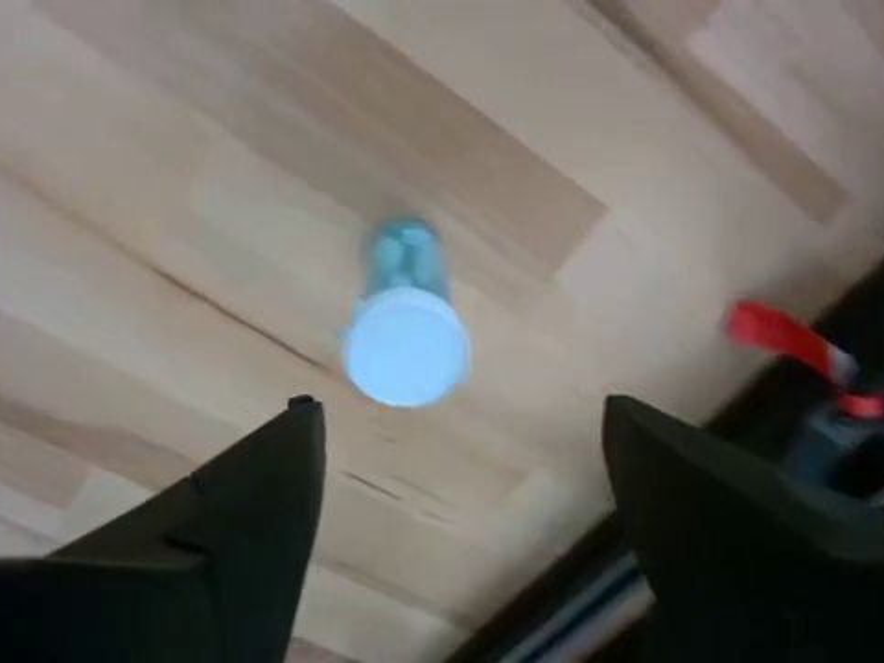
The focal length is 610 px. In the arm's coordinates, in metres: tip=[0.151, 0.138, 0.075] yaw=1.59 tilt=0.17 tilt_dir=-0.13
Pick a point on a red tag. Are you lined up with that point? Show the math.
Red tag: at (785, 341)
Going straight down, the gripper lands at: (466, 244)
Error right in the image ≈ 0.102 m
Error up in the image ≈ -0.028 m
Image right, in the arm's axes = (cos(yaw), sin(yaw)) = (cos(1.59), sin(1.59)) = (-0.019, 1.000)
Image up, in the arm's axes = (-sin(yaw), cos(yaw)) = (-1.000, -0.019)
Move = error right · image right + error up · image up = 0.102 · (-0.019, 1.000) + (-0.028) · (-1.000, -0.019) = (0.026, 0.103) m
Target = tip + move = (0.151, 0.138) + (0.026, 0.103) = (0.177, 0.241) m
Length of the move = √(0.026² + 0.103²) = 0.106 m
Lined up (within 0.02 m)? 0.106 ≥ 0.02, so no
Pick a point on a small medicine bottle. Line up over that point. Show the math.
Small medicine bottle: at (409, 345)
Going straight down, the gripper lands at: (466, 244)
Error right in the image ≈ -0.014 m
Error up in the image ≈ 0.003 m
Image right, in the arm's axes = (cos(yaw), sin(yaw)) = (cos(1.59), sin(1.59)) = (-0.019, 1.000)
Image up, in the arm's axes = (-sin(yaw), cos(yaw)) = (-1.000, -0.019)
Move = error right · image right + error up · image up = -0.014 · (-0.019, 1.000) + 0.003 · (-1.000, -0.019) = (-0.003, -0.014) m
Target = tip + move = (0.151, 0.138) + (-0.003, -0.014) = (0.148, 0.124) m
Length of the move = √((-0.003)² + (-0.014)²) = 0.014 m
Lined up already (within 0.02 m)? 0.014 < 0.02, so yes
